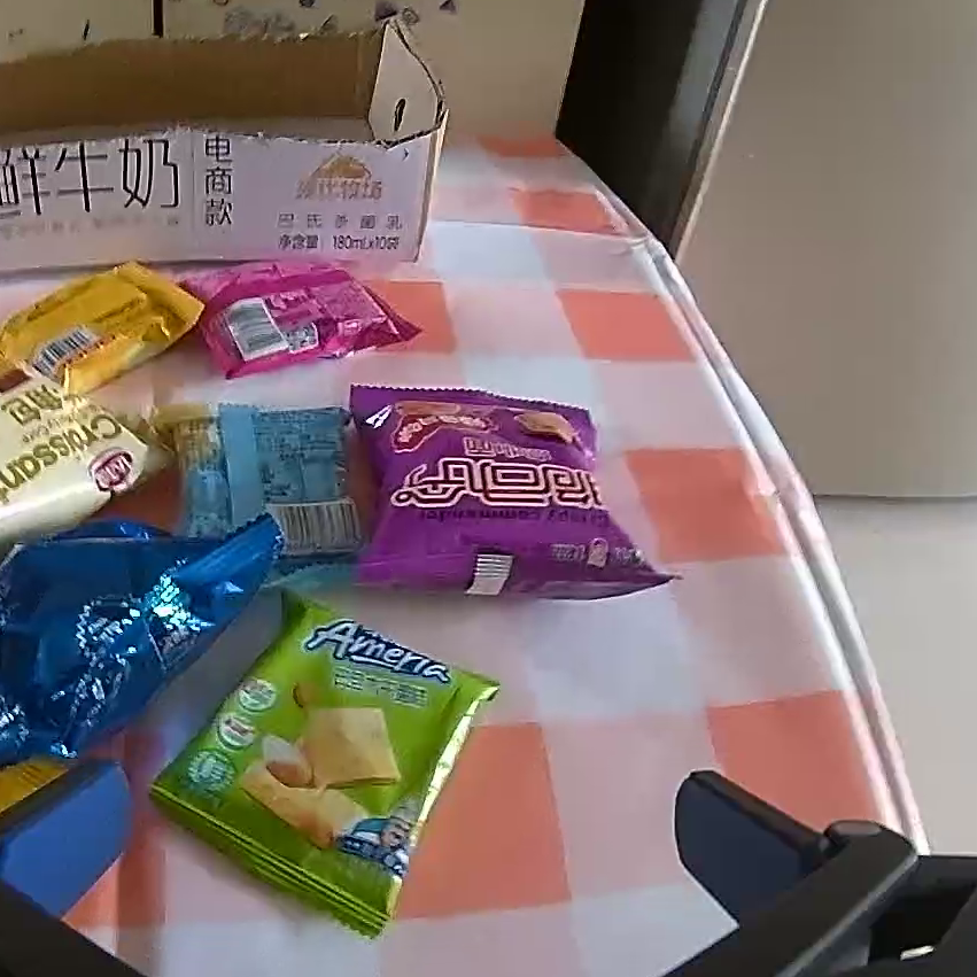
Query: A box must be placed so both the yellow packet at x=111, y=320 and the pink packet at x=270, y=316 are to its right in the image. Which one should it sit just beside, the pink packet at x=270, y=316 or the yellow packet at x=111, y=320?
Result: the yellow packet
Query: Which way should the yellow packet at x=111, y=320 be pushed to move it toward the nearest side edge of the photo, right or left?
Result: left
